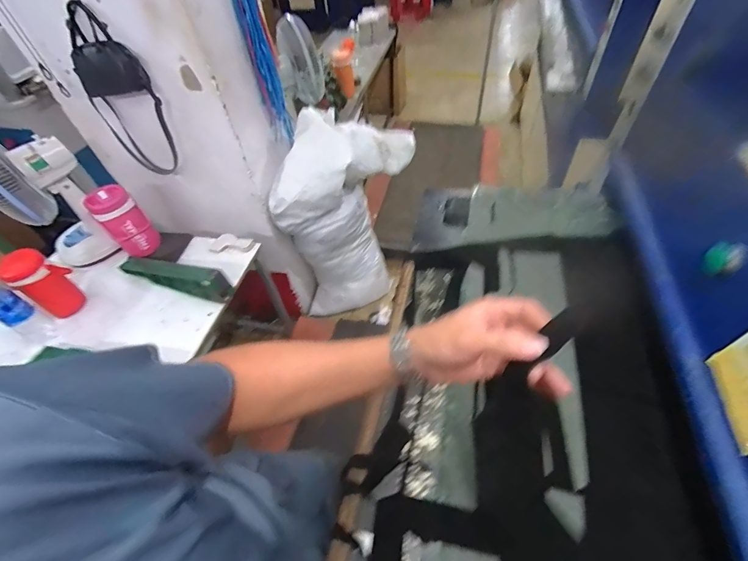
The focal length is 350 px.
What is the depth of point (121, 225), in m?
1.281
